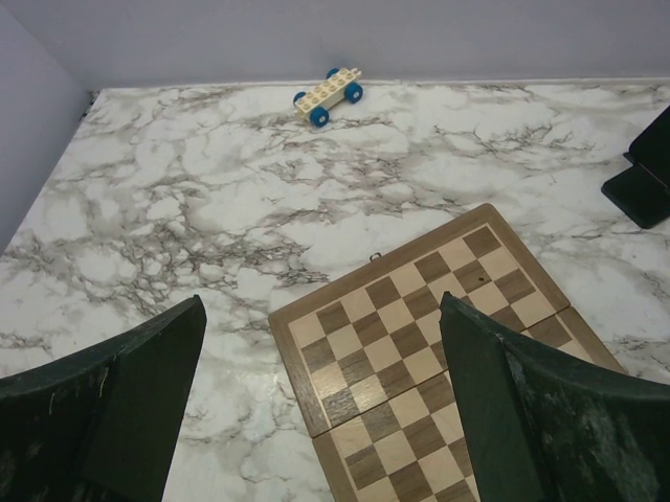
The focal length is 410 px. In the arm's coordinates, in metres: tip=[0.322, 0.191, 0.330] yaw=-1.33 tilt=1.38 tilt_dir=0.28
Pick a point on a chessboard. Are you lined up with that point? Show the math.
Chessboard: at (359, 342)
Spot straight below the gripper: (399, 414)
Gap right in the image ~ -0.036 m
Gap up in the image ~ 0.073 m
Image right, in the arm's axes = (cos(yaw), sin(yaw)) = (cos(-1.33), sin(-1.33)) = (0.238, -0.971)
Image up, in the arm's axes = (-sin(yaw), cos(yaw)) = (0.971, 0.238)
Move = gap right * image right + gap up * image up = -0.036 * (0.238, -0.971) + 0.073 * (0.971, 0.238) = (0.062, 0.052) m
Target = tip + move = (0.322, 0.191) + (0.062, 0.052) = (0.384, 0.243) m
Distance to move = sqrt(0.062**2 + 0.052**2) = 0.081 m
Lined up (within 0.02 m)? 0.081 >= 0.02, so no
